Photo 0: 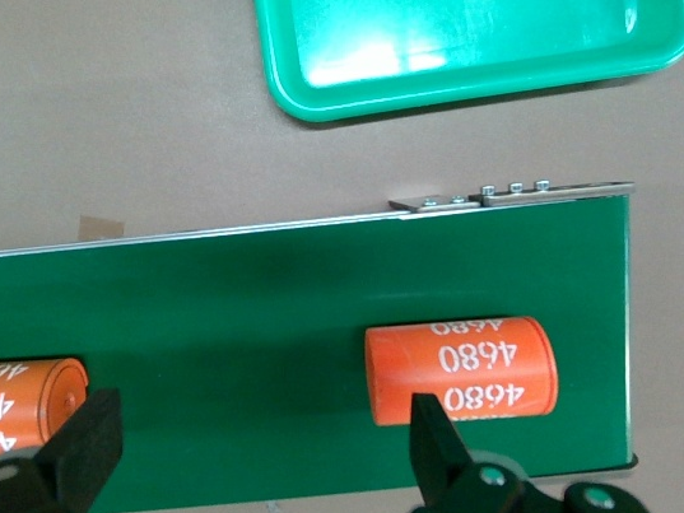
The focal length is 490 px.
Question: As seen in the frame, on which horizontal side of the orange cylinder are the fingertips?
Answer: left

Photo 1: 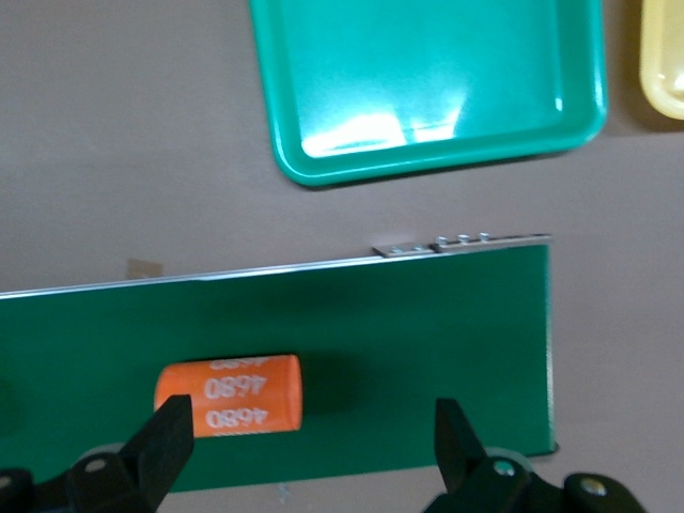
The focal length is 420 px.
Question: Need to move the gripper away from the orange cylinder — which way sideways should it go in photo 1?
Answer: right

